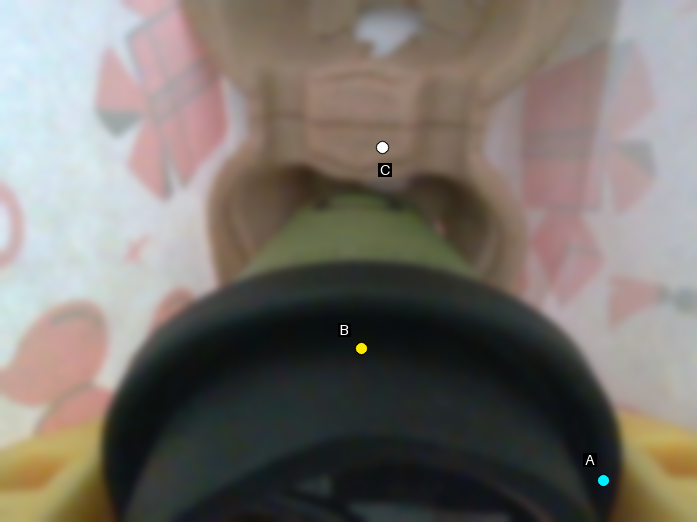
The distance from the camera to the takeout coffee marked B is 54 mm.
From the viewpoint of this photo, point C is 114 mm away.
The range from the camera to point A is 61 mm.
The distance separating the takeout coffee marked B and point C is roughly 73 mm.
